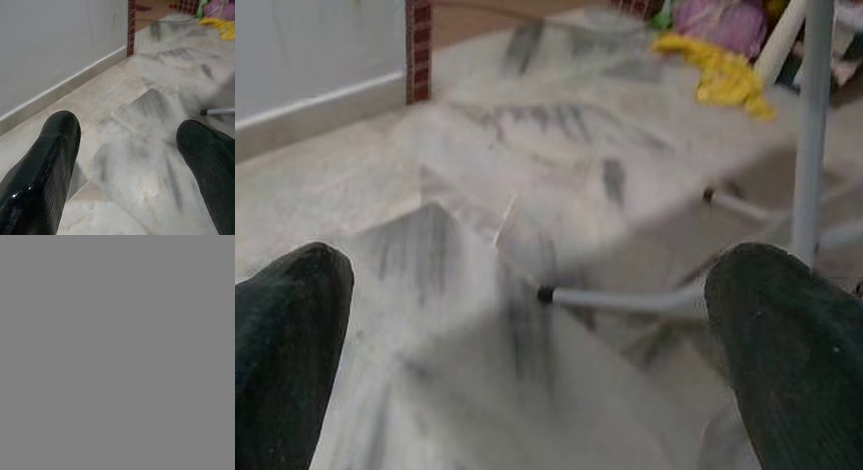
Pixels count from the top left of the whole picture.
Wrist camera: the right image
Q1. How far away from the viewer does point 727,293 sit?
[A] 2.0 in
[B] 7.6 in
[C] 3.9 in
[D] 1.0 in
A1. [C] 3.9 in

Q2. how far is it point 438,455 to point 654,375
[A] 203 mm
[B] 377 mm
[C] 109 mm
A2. [B] 377 mm

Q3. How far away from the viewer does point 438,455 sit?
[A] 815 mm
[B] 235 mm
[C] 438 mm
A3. [A] 815 mm

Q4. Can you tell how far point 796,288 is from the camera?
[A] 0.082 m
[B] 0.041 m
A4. [A] 0.082 m

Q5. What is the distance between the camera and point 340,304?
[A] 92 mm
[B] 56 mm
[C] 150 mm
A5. [A] 92 mm

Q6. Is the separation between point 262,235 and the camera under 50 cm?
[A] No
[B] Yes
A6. [A] No

